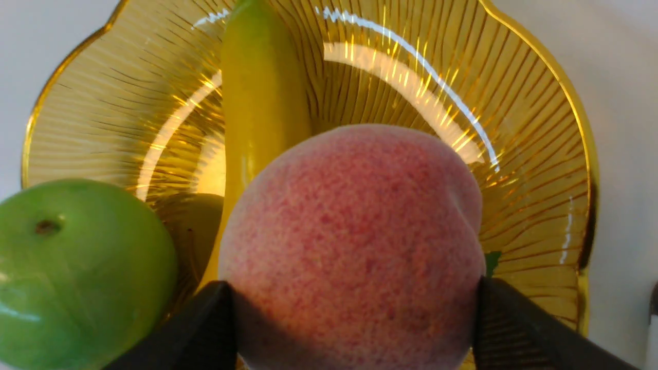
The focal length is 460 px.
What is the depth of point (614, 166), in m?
0.183
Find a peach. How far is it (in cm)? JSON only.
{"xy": [354, 246], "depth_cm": 9.8}
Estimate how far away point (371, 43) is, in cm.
20.8
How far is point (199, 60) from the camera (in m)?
0.223
